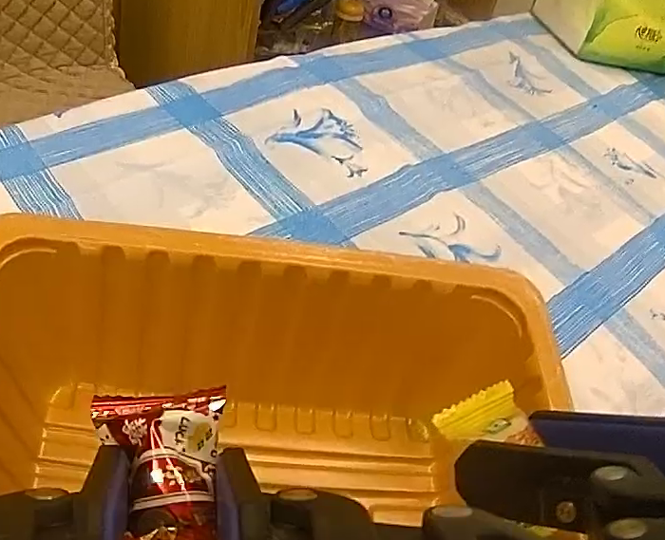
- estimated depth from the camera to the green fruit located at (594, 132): Not in this picture
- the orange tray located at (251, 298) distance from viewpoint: 255 mm
